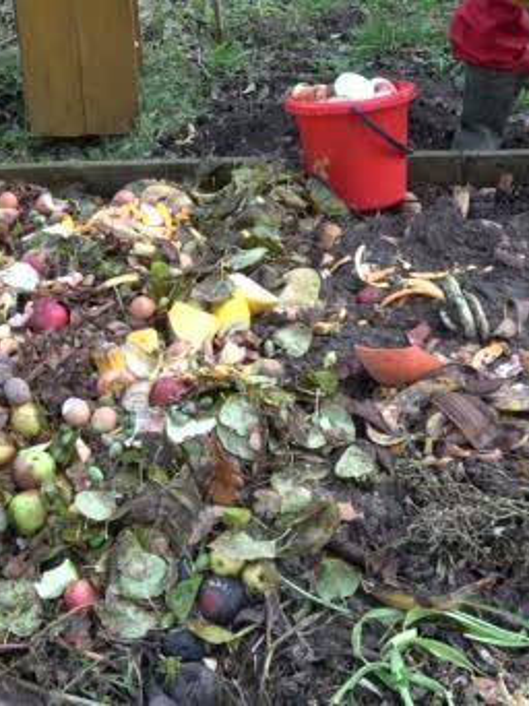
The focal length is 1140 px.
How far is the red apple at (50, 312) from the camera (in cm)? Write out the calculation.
Endpoints: (30, 316), (70, 316)
Actual size ≈ 9.5 cm
Apparent size = 70 − 30 = 40 px
Depth = focal length × actual size ÷ apparent size = 1140 × 9.5 ÷ 40 = 270.8 cm
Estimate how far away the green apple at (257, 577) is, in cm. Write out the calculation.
Endpoints: (240, 577), (279, 577)
Actual size ≈ 7.2 cm
Apparent size = 279 − 240 = 39 px
Depth = focal length × actual size ÷ apparent size = 1140 × 7.2 ÷ 39 = 210.5 cm
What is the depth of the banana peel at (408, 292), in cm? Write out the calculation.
Endpoints: (380, 302), (444, 294)
Actual size ≈ 15.8 cm
Apparent size = √((444 − 380)² + (302 − 294)²) = 64 px
Depth = focal length × actual size ÷ apparent size = 1140 × 15.8 ÷ 64 = 281.4 cm
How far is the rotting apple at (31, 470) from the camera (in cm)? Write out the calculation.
Endpoints: (12, 467), (56, 467)
Actual size ≈ 8.8 cm
Apparent size = 56 − 12 = 44 px
Depth = focal length × actual size ÷ apparent size = 1140 × 8.8 ÷ 44 = 228.0 cm
